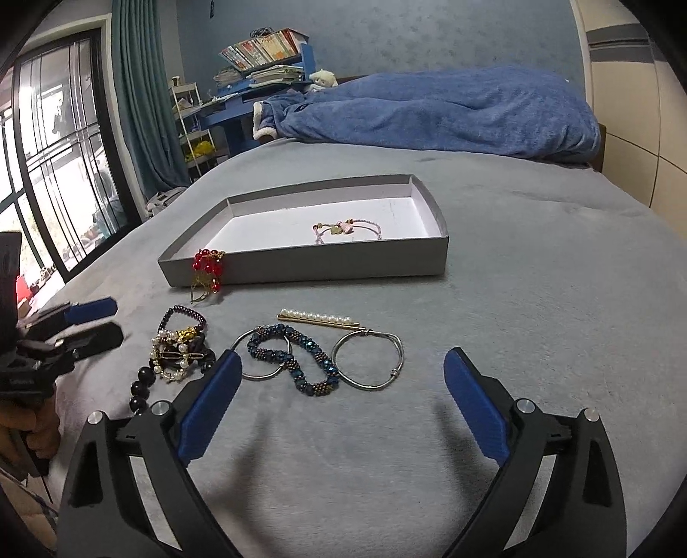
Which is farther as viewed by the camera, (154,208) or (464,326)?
(154,208)

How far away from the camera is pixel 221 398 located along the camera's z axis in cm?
8.4

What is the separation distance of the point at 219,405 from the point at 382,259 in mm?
166

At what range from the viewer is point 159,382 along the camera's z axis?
15.7 centimetres

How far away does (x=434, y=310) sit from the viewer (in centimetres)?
19.0

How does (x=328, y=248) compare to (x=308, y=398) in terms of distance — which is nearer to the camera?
(x=308, y=398)

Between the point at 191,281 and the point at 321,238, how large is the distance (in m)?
0.152

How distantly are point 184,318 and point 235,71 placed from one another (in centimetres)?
198.6

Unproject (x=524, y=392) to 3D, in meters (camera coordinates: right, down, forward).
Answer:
(0.111, 0.067, 0.120)

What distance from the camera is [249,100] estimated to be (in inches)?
49.14

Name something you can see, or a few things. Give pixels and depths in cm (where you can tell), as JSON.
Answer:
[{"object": "matt cardboard tray", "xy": [344, 267], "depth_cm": 22.1}, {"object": "blue beaded bracelet", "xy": [297, 359]}, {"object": "grey tray", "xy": [301, 267], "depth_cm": 22.5}]

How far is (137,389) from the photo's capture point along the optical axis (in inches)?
5.57

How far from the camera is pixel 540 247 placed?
0.775 feet

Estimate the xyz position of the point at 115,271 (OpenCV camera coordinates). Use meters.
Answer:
(-0.380, -0.017, 0.325)

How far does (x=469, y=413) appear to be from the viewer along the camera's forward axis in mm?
78

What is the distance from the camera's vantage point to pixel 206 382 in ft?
0.262

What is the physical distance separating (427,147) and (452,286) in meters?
0.789

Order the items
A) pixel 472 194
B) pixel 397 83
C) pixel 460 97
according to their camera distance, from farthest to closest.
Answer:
pixel 397 83
pixel 460 97
pixel 472 194
